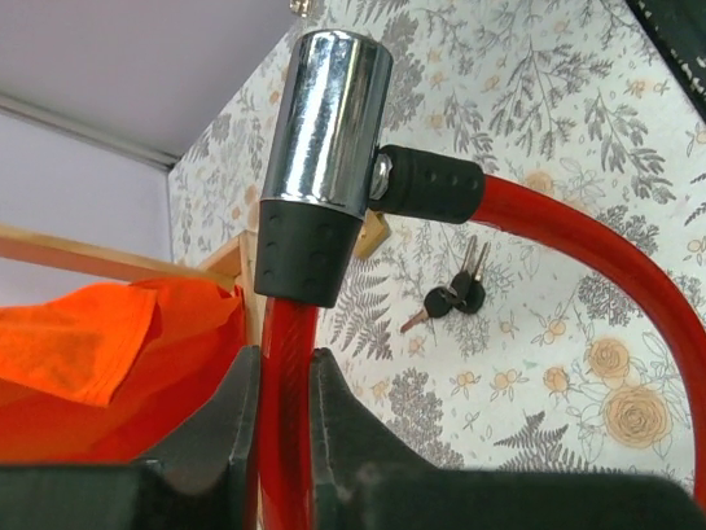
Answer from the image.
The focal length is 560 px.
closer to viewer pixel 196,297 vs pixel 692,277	pixel 692,277
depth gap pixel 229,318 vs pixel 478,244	4.0 inches
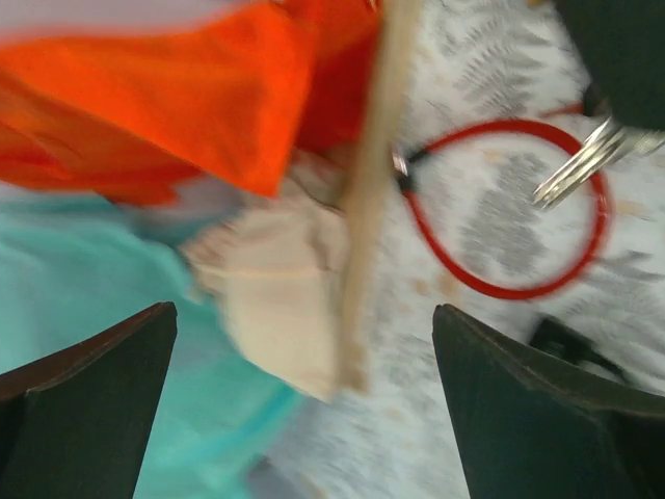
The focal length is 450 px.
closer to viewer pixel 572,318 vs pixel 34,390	pixel 34,390
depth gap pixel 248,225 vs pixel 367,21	5.3 inches
